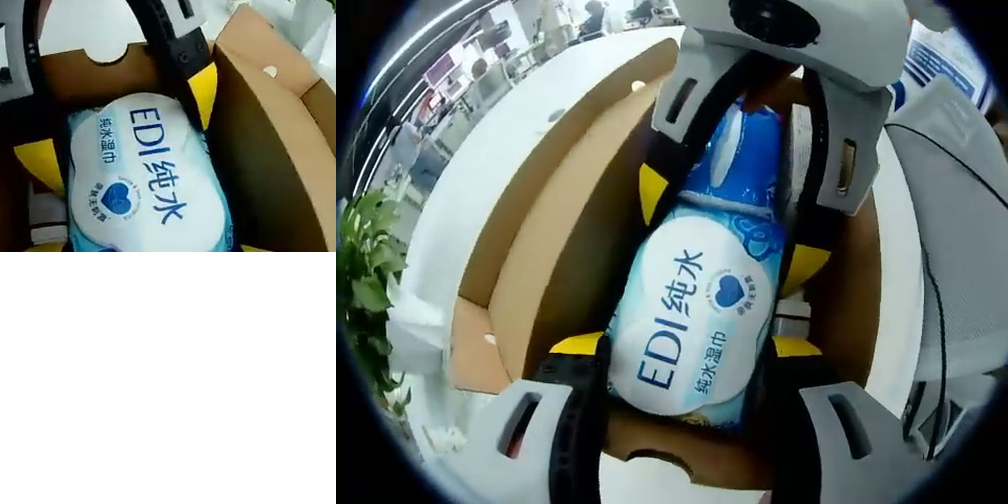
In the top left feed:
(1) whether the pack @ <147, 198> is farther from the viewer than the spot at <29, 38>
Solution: Yes
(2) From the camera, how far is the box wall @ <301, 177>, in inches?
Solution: Approximately 3.4 inches.
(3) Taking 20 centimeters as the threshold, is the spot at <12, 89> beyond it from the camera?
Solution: No
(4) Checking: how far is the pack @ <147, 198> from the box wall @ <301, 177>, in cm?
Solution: 7.2 centimeters
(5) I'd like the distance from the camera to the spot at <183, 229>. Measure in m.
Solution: The camera is 0.093 meters from the spot at <183, 229>.
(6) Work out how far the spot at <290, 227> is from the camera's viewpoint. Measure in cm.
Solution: About 8.6 centimeters.
